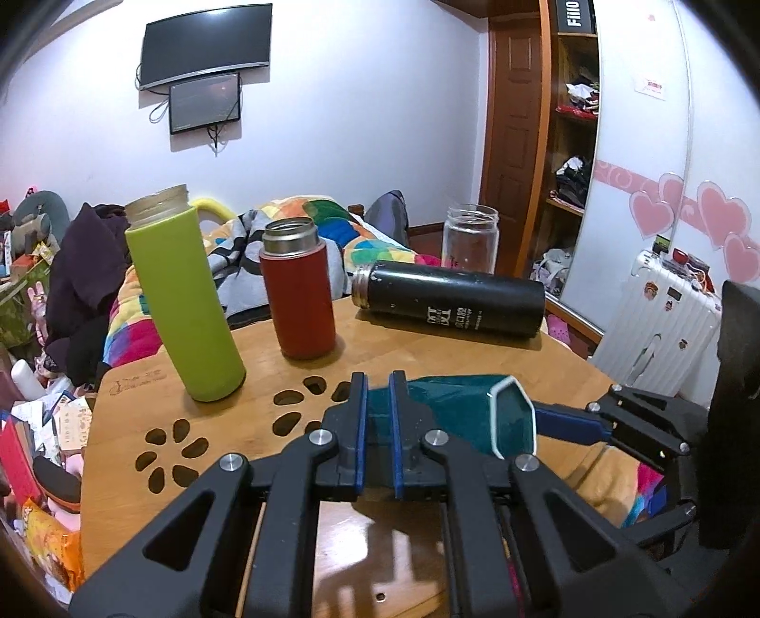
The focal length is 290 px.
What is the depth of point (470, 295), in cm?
28.4
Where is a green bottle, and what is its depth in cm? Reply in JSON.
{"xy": [165, 241], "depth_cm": 15.5}
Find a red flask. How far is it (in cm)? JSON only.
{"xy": [294, 254], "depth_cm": 22.3}
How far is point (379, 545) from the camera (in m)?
0.130
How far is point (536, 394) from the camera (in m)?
0.231
